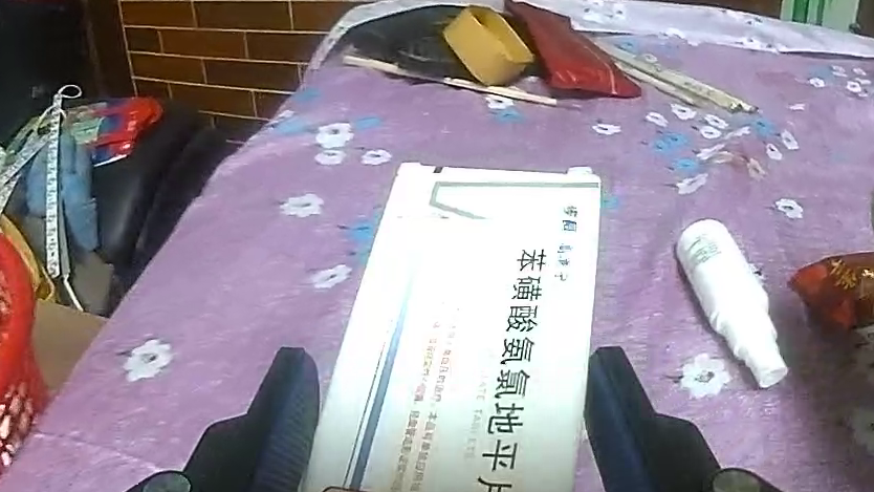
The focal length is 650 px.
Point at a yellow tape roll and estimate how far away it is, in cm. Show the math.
Location: (489, 41)
Edges: (459, 12), (514, 80)
Size in pixels = √((514 − 459)² + (80 − 12)²) = 87 px
Actual size ≈ 7.1 cm
Distance from the camera = focal length × actual size / size in pixels = 650 × 7.1 / 87 = 53.0 cm
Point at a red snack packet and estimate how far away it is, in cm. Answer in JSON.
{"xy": [835, 287], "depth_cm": 27.5}
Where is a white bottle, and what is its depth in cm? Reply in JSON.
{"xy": [730, 303], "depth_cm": 27.3}
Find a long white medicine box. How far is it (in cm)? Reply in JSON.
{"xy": [468, 387], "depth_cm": 11.6}
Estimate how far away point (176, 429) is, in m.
0.228
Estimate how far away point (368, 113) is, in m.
0.469
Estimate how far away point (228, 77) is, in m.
1.040
